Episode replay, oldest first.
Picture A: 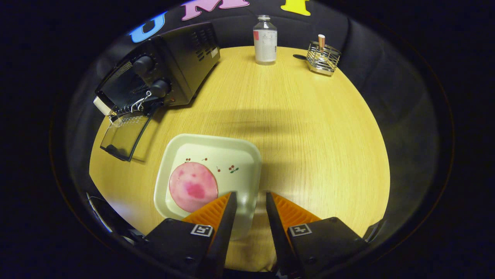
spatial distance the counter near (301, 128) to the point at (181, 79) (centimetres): 22.7
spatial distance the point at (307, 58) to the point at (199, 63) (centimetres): 31.5
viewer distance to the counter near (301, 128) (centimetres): 19.1
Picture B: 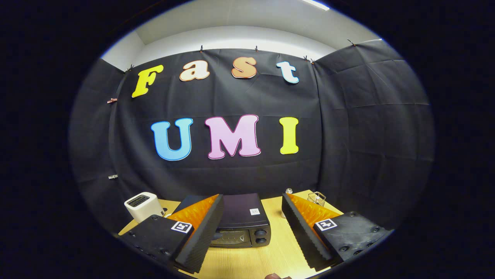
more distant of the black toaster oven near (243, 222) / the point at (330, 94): point at (330, 94)
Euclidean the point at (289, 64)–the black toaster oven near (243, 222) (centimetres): 136.1
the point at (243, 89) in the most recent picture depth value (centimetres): 85.8
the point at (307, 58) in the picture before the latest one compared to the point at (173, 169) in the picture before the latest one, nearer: point at (173, 169) in the picture before the latest one
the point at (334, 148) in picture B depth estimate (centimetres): 95.4
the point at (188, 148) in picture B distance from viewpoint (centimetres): 78.4
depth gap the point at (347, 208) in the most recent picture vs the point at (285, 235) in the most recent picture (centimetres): 40.2
